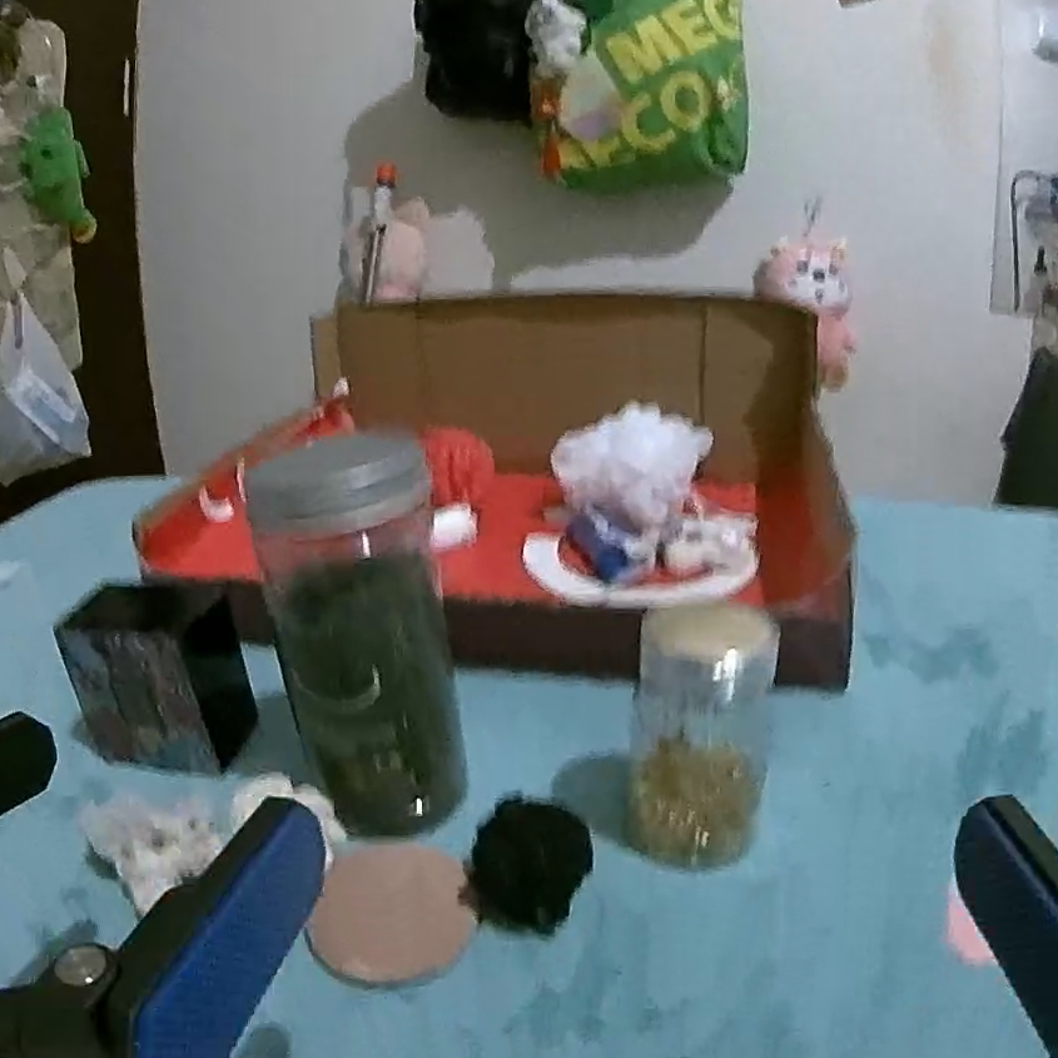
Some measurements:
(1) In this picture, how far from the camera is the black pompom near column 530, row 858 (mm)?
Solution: 204
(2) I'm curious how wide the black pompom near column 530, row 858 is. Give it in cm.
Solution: 3.4
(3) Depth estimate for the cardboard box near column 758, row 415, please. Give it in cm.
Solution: 52.4
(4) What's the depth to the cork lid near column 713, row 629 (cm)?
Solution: 22.0
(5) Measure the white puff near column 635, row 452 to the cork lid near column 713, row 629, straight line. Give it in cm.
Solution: 24.5
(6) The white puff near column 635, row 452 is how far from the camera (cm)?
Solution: 44.6
